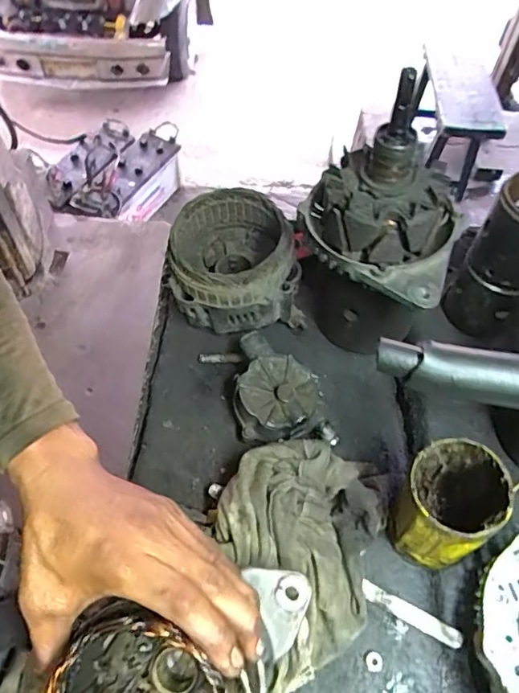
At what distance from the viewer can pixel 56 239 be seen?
1.879 metres

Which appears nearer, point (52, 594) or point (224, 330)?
point (52, 594)

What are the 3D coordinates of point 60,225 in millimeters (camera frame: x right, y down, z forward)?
(-735, -447, 1958)

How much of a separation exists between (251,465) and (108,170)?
189.4cm

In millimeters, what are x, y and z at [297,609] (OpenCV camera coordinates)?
(26, 182, 367)

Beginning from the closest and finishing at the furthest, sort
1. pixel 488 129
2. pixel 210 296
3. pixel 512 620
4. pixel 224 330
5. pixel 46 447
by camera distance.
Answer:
pixel 46 447 < pixel 512 620 < pixel 210 296 < pixel 224 330 < pixel 488 129

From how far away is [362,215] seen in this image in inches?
17.23

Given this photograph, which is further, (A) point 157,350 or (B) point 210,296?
(A) point 157,350

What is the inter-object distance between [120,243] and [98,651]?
5.428 feet

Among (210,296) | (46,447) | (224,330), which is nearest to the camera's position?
(46,447)

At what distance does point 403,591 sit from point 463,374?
0.254m

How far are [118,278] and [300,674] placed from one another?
1.492 metres

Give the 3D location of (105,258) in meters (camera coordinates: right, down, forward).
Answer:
(-0.531, -0.304, 1.828)

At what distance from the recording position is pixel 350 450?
0.533 metres

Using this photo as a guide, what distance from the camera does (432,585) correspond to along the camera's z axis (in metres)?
0.459

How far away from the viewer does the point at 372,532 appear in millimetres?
450

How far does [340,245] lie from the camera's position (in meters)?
0.476

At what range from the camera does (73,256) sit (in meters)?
1.841

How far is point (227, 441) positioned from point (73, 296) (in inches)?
54.32

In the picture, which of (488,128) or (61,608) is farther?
(488,128)

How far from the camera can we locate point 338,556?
1.443 feet

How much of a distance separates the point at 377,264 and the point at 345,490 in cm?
19.5

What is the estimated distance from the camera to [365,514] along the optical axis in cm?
45.3
